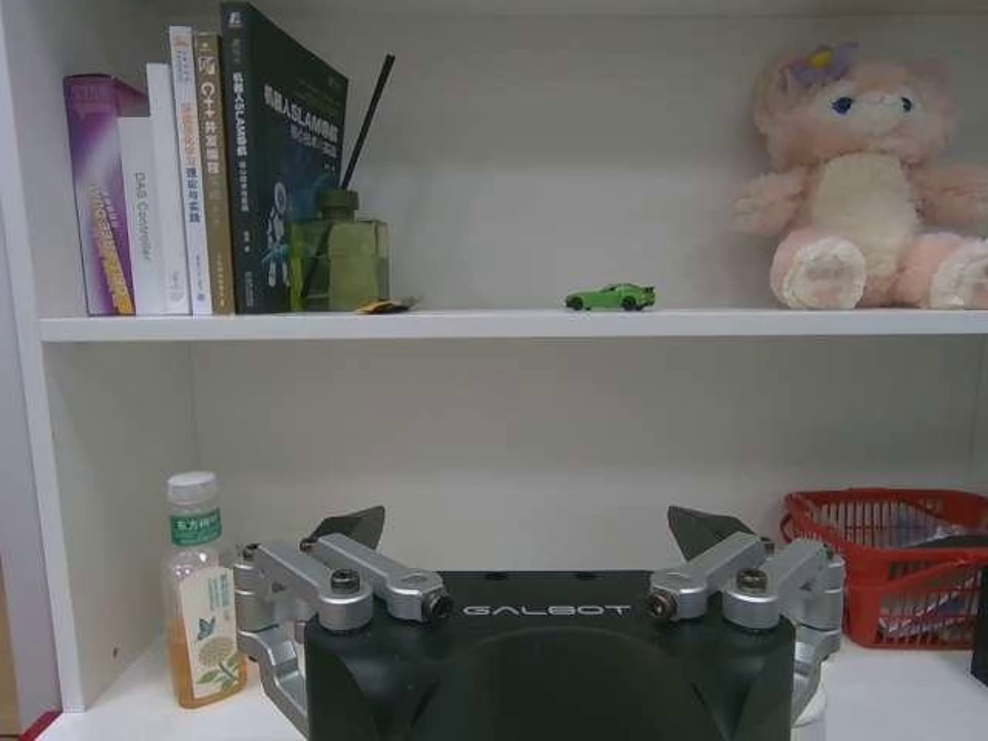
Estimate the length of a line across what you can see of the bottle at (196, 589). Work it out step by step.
Real size ≈ 20.5 cm
Opposite edges: (181, 474), (212, 701)
Size in the image = √((212 − 181)² + (701 − 474)²) = 229 px
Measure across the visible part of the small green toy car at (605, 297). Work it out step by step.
Real size ≈ 7.9 cm
Opposite edges: (567, 297), (653, 297)
Size in the image = 653 − 567 = 86 px
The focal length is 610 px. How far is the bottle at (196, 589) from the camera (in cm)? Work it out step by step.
Distance from the camera = focal length × real size ÷ size in the image = 610 × 20.5 ÷ 229 = 54.6 cm
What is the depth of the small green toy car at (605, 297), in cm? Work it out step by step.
Distance from the camera = focal length × real size ÷ size in the image = 610 × 7.9 ÷ 86 = 56.0 cm
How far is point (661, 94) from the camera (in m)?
0.685
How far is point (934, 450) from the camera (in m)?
0.752
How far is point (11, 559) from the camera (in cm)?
51.1
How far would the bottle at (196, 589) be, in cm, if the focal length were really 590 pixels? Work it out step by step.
Distance from the camera = focal length × real size ÷ size in the image = 590 × 20.5 ÷ 229 = 52.8 cm
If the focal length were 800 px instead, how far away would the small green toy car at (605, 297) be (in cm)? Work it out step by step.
Distance from the camera = focal length × real size ÷ size in the image = 800 × 7.9 ÷ 86 = 73.5 cm
